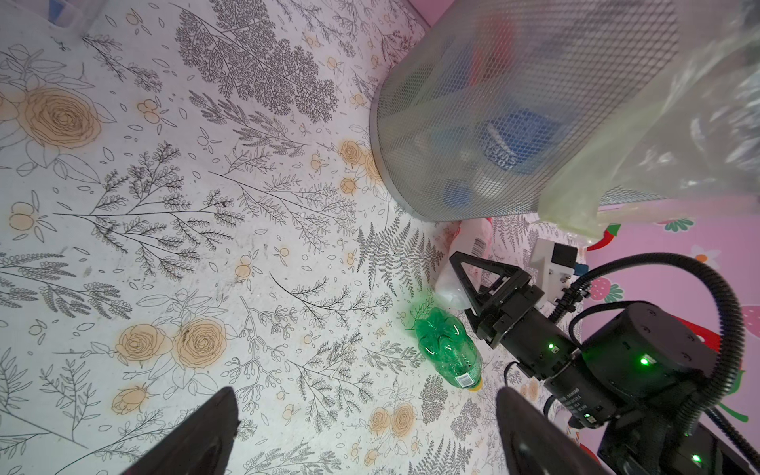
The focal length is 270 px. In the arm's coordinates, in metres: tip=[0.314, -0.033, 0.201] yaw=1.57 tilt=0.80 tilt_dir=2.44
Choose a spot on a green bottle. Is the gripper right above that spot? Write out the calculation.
Green bottle: at (448, 349)
Going straight down, the gripper lands at: (253, 327)
Offset right in the image ≈ 0.204 m
Offset up in the image ≈ -0.035 m
Image right, in the arm's axes = (cos(yaw), sin(yaw)) = (cos(1.57), sin(1.57)) = (0.001, 1.000)
Image up, in the arm's axes = (-sin(yaw), cos(yaw)) = (-1.000, 0.001)
Move = offset right × image right + offset up × image up = 0.204 × (0.001, 1.000) + (-0.035) × (-1.000, 0.001) = (0.035, 0.204) m
Goal = tip + move = (0.314, -0.033) + (0.035, 0.204) = (0.349, 0.171) m
Distance to move = √(0.035² + 0.204²) = 0.207 m
Lined up (within 0.02 m)? 0.207 ≥ 0.02, so no
